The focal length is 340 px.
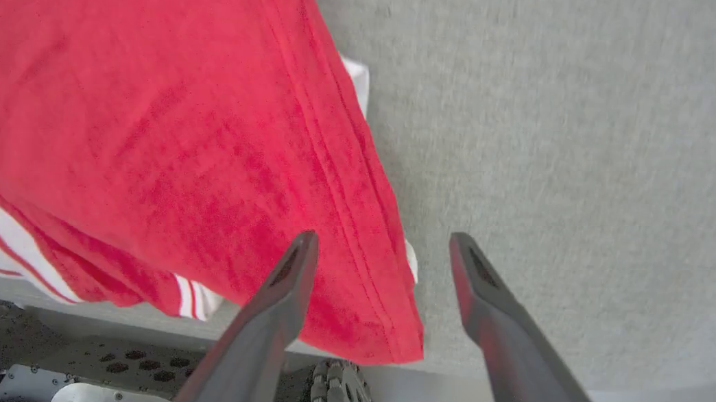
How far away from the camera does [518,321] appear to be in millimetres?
71

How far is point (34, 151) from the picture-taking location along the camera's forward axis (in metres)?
0.153

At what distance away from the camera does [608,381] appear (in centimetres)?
17.3

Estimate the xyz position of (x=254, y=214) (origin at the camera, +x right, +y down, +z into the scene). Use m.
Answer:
(-0.046, 0.006, 0.155)

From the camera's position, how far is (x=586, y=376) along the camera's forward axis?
0.565ft

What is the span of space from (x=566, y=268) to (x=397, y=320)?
0.295 feet

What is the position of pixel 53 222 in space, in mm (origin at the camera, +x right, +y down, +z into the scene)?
(-139, 10, 161)

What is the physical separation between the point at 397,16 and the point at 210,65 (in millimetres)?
82

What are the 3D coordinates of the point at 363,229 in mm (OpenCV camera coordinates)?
(2, 13, 150)

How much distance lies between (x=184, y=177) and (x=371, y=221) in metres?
0.083

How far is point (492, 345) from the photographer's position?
0.241 ft

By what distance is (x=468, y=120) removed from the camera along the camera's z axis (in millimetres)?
153

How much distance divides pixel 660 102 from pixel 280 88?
17.7 centimetres

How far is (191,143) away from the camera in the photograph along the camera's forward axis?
15.3 cm

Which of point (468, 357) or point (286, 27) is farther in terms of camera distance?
point (468, 357)

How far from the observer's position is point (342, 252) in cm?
15.4

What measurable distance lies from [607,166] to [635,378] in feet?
0.417

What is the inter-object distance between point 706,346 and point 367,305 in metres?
0.199

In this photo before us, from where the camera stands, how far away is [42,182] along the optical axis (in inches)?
6.03
